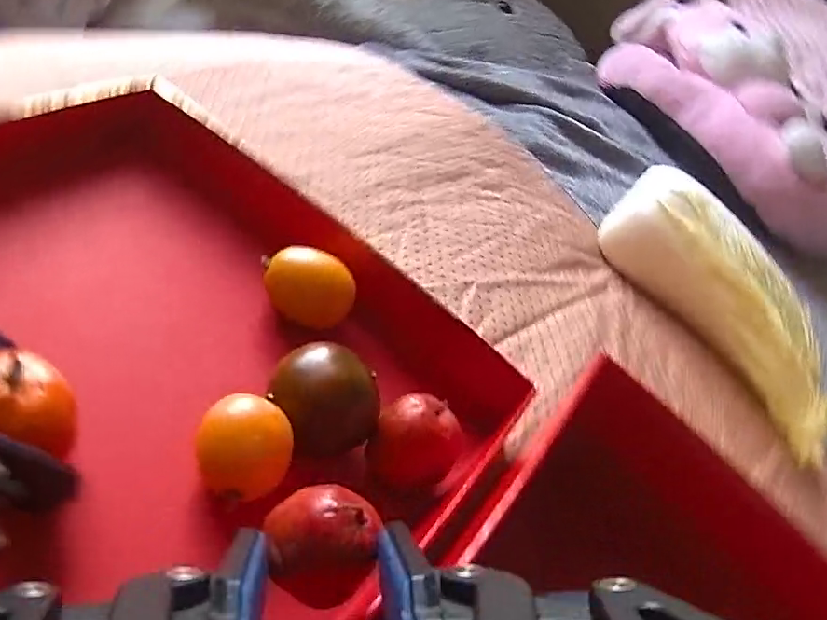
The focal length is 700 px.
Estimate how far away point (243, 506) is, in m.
0.225
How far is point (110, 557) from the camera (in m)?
0.197
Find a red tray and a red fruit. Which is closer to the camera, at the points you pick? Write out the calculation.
Red tray: pixel (107, 228), depth ≈ 28.8 cm
Red fruit: pixel (418, 443), depth ≈ 24.1 cm
Compare the depths: 24.1 < 28.8
Closer to the camera: red fruit
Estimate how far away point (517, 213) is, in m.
0.427
